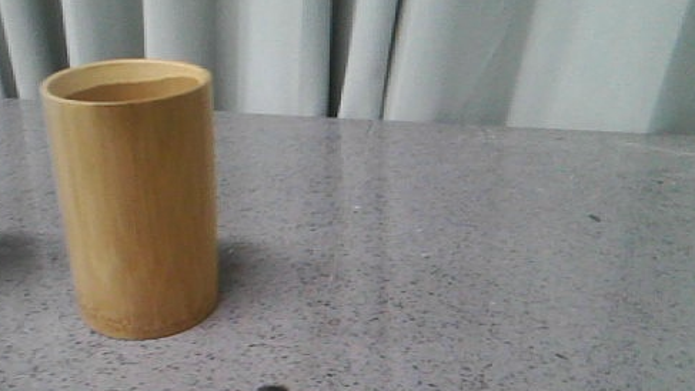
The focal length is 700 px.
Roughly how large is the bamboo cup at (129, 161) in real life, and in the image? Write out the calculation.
Physical size ≈ 14.8 cm
Edge pixels: (125, 60), (137, 339)
Apparent size = sqrt((137 - 125)^2 + (339 - 60)^2) = 279 px
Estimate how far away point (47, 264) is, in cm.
44.5
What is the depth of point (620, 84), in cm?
62.8
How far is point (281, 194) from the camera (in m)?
0.54
